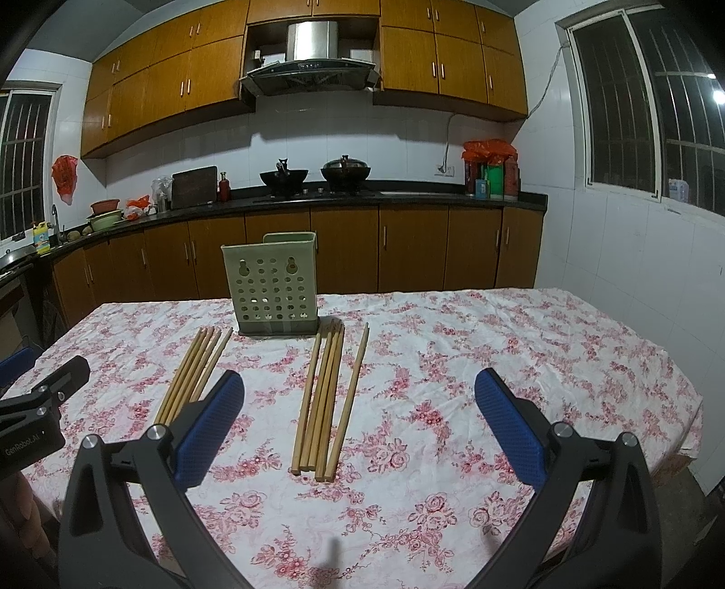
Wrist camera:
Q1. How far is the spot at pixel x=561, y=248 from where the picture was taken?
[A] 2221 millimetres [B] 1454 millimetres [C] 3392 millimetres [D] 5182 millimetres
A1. [B] 1454 millimetres

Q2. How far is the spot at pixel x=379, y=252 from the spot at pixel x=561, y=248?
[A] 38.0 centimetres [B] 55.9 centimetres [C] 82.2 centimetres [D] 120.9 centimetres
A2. [D] 120.9 centimetres

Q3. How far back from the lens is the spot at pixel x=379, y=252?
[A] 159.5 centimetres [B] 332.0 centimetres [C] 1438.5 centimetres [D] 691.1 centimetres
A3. [A] 159.5 centimetres

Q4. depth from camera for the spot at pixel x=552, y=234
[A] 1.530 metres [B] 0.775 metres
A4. [A] 1.530 metres

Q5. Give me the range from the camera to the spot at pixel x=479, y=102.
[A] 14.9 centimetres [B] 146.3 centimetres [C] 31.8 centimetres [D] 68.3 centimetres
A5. [B] 146.3 centimetres

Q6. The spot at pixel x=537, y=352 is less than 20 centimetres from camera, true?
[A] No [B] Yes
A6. [A] No

